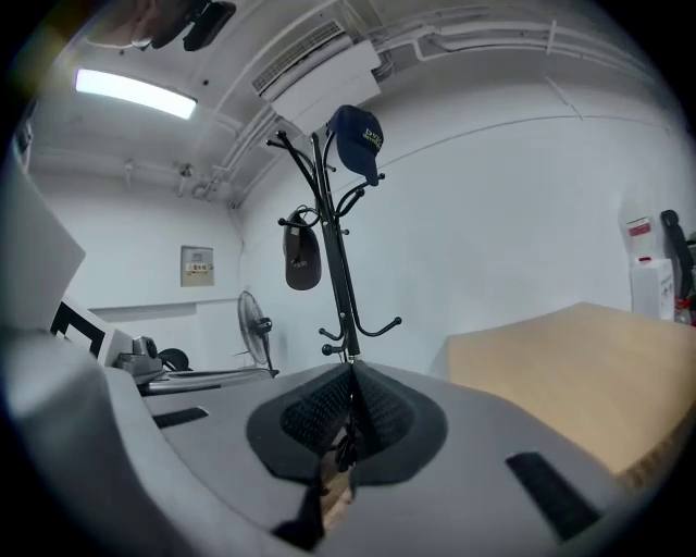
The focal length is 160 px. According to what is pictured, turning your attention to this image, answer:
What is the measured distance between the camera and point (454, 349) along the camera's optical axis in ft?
2.70

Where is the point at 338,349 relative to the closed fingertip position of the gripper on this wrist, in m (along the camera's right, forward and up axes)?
(-0.017, 0.224, -0.094)

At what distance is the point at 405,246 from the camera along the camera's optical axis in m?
1.21

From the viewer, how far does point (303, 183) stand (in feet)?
6.20

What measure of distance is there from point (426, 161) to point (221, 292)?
3123mm

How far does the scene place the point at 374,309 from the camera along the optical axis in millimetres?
1305

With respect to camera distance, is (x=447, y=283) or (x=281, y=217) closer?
(x=447, y=283)

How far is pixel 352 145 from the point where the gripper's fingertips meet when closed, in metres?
0.45

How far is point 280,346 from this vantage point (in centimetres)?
194.2

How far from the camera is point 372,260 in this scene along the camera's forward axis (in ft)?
4.40

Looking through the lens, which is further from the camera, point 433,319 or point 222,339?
point 222,339

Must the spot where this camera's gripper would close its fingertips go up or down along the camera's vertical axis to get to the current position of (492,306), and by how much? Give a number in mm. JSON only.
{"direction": "down", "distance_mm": 121}

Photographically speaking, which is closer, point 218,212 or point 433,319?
point 433,319

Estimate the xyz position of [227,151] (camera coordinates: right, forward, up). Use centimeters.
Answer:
(-173.5, 166.9, 181.0)

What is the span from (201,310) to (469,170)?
11.450 ft

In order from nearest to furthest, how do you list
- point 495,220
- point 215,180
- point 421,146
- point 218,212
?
1. point 495,220
2. point 421,146
3. point 215,180
4. point 218,212

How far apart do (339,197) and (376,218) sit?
1.646 ft

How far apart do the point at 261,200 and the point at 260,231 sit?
0.56 m

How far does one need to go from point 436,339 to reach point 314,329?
3.768 ft

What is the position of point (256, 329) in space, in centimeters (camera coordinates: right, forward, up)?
(-104.8, 165.7, -55.2)

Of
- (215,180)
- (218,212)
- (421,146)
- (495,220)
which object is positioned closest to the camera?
(495,220)

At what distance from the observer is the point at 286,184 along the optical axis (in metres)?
2.07

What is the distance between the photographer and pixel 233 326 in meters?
2.27

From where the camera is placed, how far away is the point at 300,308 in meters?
1.77

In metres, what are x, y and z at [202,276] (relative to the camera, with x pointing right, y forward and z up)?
(-2.237, 2.020, 0.040)

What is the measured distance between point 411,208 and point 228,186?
298.0cm

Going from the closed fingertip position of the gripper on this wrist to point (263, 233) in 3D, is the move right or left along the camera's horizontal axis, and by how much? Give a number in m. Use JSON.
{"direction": "left", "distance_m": 1.291}
